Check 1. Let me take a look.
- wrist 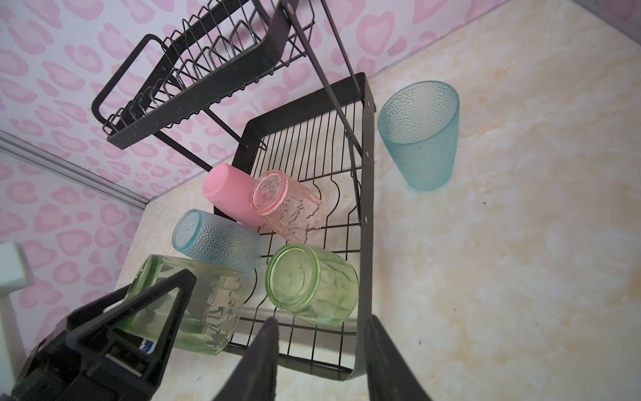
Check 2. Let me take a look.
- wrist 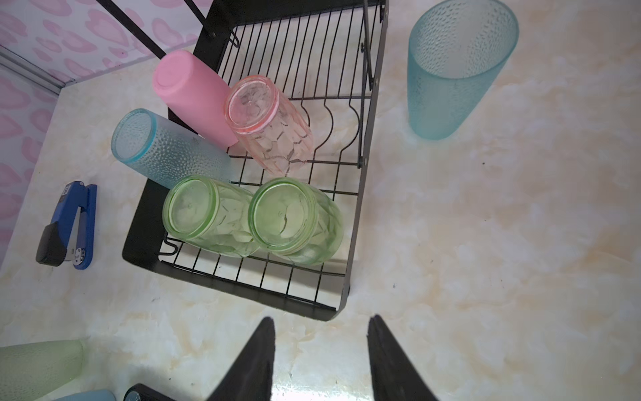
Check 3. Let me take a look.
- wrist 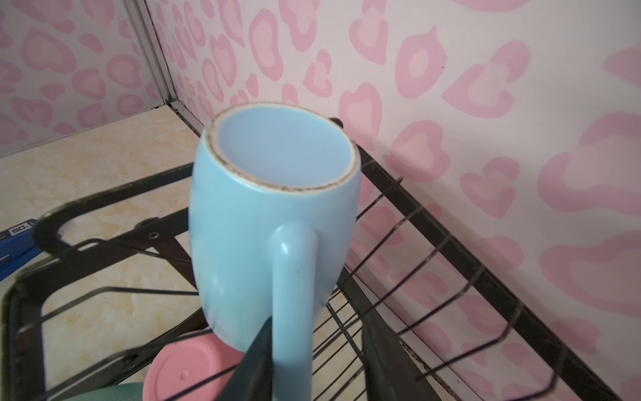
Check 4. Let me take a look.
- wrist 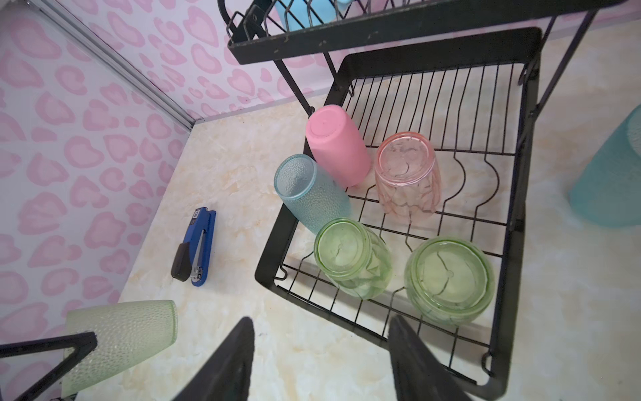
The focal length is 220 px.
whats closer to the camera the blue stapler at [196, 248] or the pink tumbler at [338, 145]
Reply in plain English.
In the depth comparison of the blue stapler at [196, 248] and the pink tumbler at [338, 145], the closer one is the pink tumbler.

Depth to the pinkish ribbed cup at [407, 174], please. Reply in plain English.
The pinkish ribbed cup at [407, 174] is at a depth of 237 mm.

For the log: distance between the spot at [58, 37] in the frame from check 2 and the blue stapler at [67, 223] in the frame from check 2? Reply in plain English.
Going straight from the spot at [58, 37] in the frame from check 2 to the blue stapler at [67, 223] in the frame from check 2 covers 420 mm.

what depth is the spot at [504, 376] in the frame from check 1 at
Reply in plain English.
The distance between the lens and the spot at [504, 376] in the frame from check 1 is 201 mm.

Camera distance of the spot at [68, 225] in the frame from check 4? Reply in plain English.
Along the camera's viewing axis, the spot at [68, 225] in the frame from check 4 is 525 mm out.

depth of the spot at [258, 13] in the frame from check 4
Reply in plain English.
Seen from the camera, the spot at [258, 13] in the frame from check 4 lies at a depth of 233 mm.

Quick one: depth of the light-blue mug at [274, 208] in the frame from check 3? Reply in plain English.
The distance between the lens and the light-blue mug at [274, 208] in the frame from check 3 is 67 mm.

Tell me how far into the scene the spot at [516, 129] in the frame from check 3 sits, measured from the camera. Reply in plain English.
The distance between the lens and the spot at [516, 129] in the frame from check 3 is 159 mm.

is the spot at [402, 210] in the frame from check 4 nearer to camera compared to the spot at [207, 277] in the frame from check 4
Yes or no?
Yes.

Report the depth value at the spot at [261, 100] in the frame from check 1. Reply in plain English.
Seen from the camera, the spot at [261, 100] in the frame from check 1 lies at a depth of 539 mm.

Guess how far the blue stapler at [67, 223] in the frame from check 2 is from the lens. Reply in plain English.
The camera is separated from the blue stapler at [67, 223] in the frame from check 2 by 387 mm.

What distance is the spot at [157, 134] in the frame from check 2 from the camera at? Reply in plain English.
The distance between the camera and the spot at [157, 134] in the frame from check 2 comes out to 227 mm.

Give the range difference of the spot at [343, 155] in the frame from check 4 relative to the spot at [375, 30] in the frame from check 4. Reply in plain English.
The front-to-back separation from the spot at [375, 30] in the frame from check 4 back to the spot at [343, 155] in the frame from check 4 is 148 mm.

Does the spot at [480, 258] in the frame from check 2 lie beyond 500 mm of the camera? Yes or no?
No.

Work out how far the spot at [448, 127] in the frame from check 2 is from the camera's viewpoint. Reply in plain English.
The camera depth at the spot at [448, 127] in the frame from check 2 is 246 mm.

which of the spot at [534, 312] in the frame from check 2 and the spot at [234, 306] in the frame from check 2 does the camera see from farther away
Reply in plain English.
For the spot at [534, 312] in the frame from check 2 versus the spot at [234, 306] in the frame from check 2, the deeper object is the spot at [234, 306] in the frame from check 2.

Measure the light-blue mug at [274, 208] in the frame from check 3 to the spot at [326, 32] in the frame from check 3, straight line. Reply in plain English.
As the crow flies, the light-blue mug at [274, 208] in the frame from check 3 to the spot at [326, 32] in the frame from check 3 is 226 mm.

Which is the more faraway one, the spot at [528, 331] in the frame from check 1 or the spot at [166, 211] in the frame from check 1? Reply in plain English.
Measured from the camera, the farther of the spot at [528, 331] in the frame from check 1 and the spot at [166, 211] in the frame from check 1 is the spot at [166, 211] in the frame from check 1.

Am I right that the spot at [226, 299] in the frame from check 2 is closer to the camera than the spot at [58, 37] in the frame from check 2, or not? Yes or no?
Yes.

